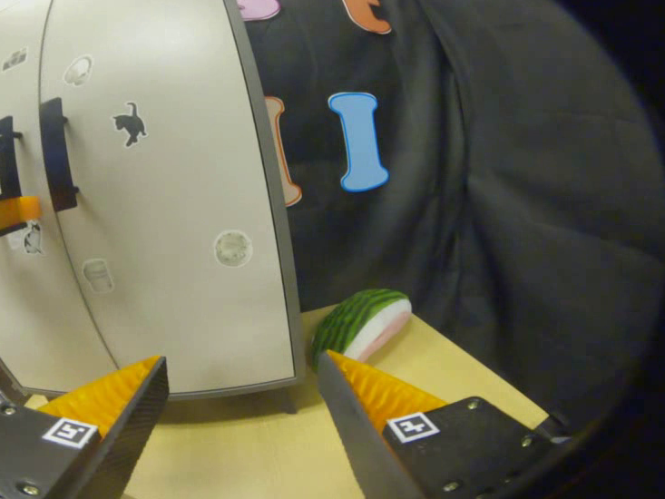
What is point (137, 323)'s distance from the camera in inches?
11.31

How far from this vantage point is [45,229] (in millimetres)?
208

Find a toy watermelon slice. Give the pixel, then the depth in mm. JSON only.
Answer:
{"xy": [366, 323], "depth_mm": 536}

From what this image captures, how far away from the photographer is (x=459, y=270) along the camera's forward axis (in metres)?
0.977

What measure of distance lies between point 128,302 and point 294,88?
64.0cm

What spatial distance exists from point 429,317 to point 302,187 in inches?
27.57

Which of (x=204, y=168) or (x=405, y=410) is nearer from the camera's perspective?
(x=405, y=410)

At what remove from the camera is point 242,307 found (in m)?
0.331

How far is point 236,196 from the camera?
0.290 meters

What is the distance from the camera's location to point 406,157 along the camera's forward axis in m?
0.762

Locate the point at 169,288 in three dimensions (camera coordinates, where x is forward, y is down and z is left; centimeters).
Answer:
(29.1, 5.4, 18.4)

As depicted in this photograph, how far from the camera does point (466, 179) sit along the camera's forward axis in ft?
2.752

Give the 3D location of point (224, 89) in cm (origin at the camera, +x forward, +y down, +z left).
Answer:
(25.2, -19.8, 10.2)

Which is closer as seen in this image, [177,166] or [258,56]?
[177,166]

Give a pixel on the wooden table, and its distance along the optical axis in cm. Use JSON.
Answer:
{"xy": [247, 450], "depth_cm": 35.5}

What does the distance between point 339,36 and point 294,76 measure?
0.723ft

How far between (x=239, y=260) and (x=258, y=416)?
1.163ft

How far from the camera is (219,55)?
0.777 ft

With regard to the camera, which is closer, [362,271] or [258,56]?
[258,56]
